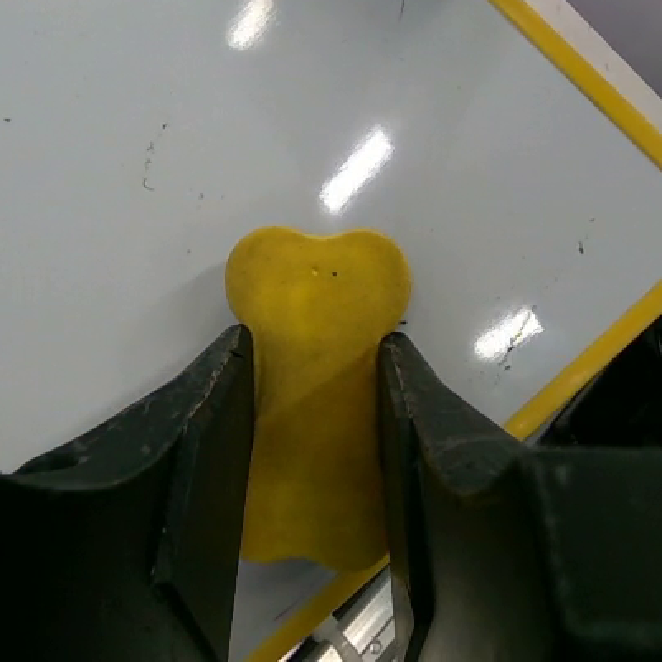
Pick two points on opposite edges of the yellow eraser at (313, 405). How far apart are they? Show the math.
Real size ~ 6.6 cm
Edges: (307, 559), (320, 239)
Apparent size = sqrt((320 - 307)**2 + (559 - 239)**2) = 320 px
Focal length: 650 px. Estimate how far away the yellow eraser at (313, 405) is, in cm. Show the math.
Depth = focal length * real size / apparent size = 650 * 6.6 / 320 = 13.4 cm
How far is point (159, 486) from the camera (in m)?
0.076
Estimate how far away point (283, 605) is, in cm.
15.0
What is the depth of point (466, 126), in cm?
15.2
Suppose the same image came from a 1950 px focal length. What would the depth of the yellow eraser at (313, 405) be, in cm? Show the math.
Depth = focal length * real size / apparent size = 1950 * 6.6 / 320 = 40.2 cm
